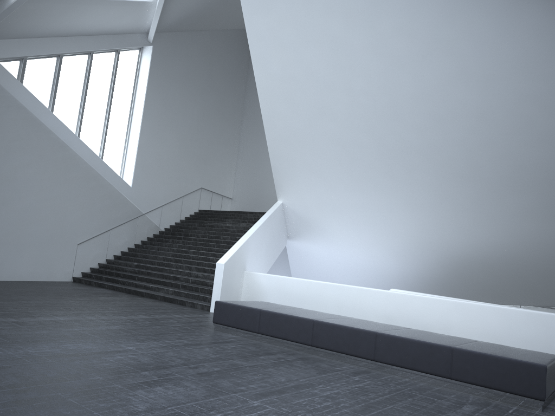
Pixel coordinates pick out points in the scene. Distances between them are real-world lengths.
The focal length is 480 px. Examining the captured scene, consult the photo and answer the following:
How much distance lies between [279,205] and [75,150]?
7.30 m

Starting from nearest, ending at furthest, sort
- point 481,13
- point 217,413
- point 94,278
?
point 217,413 < point 481,13 < point 94,278

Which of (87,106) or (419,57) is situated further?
(87,106)

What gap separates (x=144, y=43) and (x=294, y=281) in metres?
11.9

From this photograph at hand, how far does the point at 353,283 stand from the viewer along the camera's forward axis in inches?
740

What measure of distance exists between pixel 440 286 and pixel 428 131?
595cm

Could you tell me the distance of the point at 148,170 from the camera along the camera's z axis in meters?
19.8

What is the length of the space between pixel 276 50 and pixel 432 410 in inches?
395

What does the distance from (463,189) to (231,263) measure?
623cm

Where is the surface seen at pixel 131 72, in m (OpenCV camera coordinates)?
(-5.87, -5.48, 19.39)

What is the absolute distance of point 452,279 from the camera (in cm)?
1459

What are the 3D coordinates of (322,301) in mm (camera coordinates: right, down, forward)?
(1150, 2404, 12357)

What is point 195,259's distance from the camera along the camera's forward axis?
54.3 ft

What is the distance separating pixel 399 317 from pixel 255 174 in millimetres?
16221

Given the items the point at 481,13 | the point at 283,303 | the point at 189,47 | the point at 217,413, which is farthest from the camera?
the point at 189,47

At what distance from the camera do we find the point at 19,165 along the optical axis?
14.2 meters

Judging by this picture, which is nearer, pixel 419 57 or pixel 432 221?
pixel 419 57

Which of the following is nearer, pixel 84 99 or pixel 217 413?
pixel 217 413

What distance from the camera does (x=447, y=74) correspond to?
10029mm

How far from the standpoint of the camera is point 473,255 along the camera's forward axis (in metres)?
13.3

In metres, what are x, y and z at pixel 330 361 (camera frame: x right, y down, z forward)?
(0.85, 2.43, 7.62)

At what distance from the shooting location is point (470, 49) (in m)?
9.35

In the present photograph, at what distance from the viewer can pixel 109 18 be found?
15876mm
